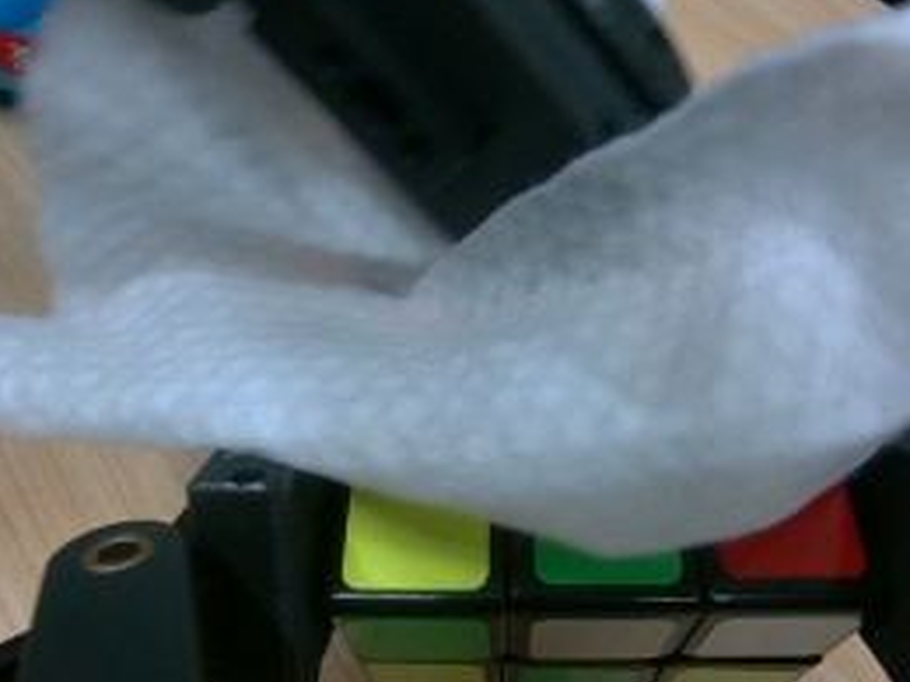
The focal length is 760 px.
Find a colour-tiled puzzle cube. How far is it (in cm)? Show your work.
Location: (502, 627)
Endpoints: (330, 606), (862, 602)
Size in the image = √((862 − 330)² + (606 − 602)²) = 532 px
Actual size ≈ 4.7 cm
Distance = focal length × actual size / size in the image = 760 × 4.7 / 532 = 6.7 cm
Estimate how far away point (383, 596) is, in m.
0.065
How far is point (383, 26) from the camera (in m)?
0.065
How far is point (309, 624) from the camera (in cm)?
6.7
